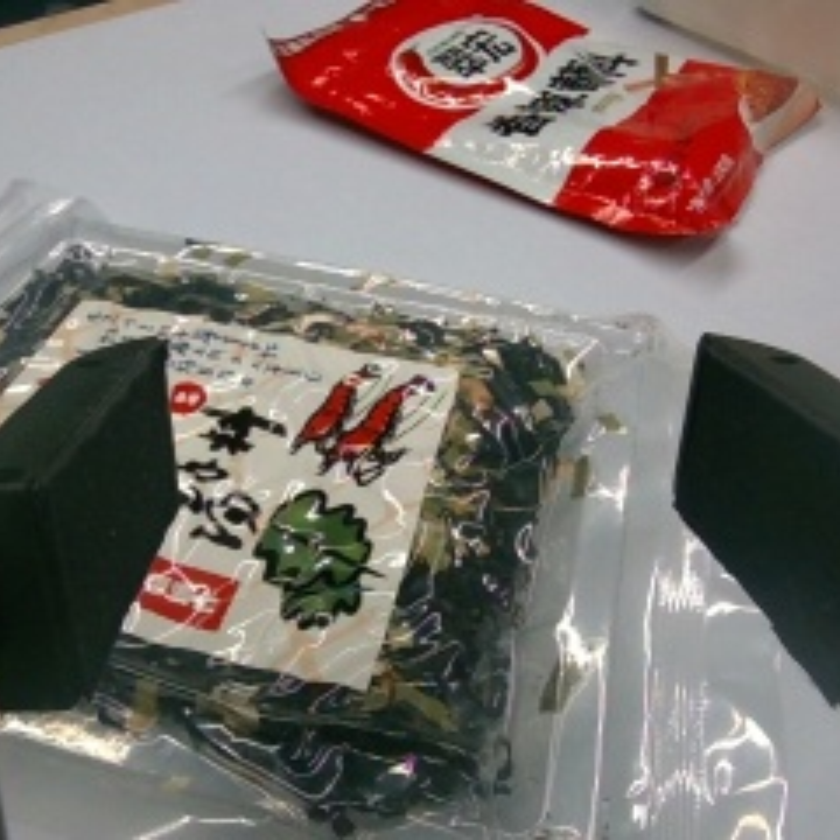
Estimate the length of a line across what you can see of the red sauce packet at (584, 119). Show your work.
Real size ≈ 21.6 cm
Edges: (298, 35), (758, 170)
Size in the image = √((758 − 298)² + (170 − 35)²) = 479 px
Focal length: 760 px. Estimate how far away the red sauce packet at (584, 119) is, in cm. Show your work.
Depth = focal length × real size / size in the image = 760 × 21.6 / 479 = 34.3 cm
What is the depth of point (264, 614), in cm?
16.1
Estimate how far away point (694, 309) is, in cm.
25.6
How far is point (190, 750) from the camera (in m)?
0.142
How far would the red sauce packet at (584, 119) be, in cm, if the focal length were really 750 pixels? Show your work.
Depth = focal length × real size / size in the image = 750 × 21.6 / 479 = 33.8 cm
